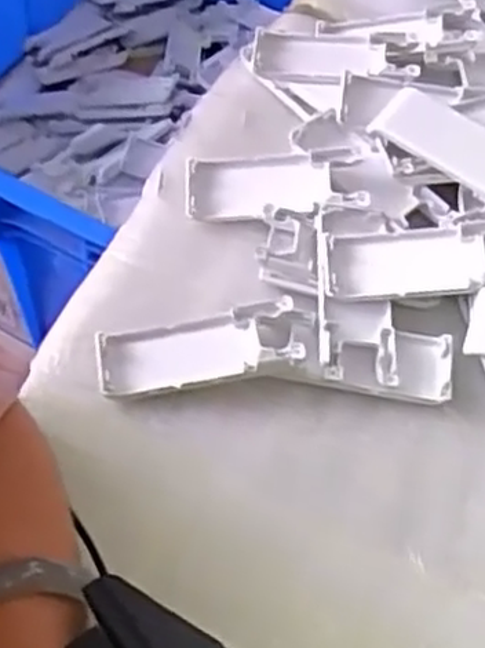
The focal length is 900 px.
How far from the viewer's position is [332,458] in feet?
1.497

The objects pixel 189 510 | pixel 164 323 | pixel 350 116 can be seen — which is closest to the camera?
pixel 189 510

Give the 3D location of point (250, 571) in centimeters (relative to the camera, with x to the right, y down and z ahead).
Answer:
(0.3, 11.2, 42.4)

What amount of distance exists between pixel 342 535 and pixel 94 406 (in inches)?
5.29

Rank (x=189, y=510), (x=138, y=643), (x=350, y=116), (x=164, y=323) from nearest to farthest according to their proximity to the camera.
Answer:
(x=138, y=643) < (x=189, y=510) < (x=164, y=323) < (x=350, y=116)

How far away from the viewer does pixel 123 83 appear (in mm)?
893

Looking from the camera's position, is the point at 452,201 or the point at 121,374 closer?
the point at 121,374

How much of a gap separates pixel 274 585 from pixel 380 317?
0.494 feet

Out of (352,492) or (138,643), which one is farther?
(352,492)

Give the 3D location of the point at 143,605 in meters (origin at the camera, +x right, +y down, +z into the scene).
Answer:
(-0.035, 0.099, 0.328)

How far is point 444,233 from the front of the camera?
49.8 centimetres

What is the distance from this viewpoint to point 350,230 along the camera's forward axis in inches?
19.76

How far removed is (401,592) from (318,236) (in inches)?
7.26

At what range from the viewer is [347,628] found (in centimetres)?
41.4

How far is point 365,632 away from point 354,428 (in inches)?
3.86

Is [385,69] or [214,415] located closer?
[214,415]

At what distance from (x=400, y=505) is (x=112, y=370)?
0.156 m

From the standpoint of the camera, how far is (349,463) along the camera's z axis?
1.490 ft

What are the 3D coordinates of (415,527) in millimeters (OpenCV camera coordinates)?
(80, 94, 437)

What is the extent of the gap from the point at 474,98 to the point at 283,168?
0.403 feet

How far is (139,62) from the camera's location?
95.3 centimetres

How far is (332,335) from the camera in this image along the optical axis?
480 mm

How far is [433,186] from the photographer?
0.521 meters
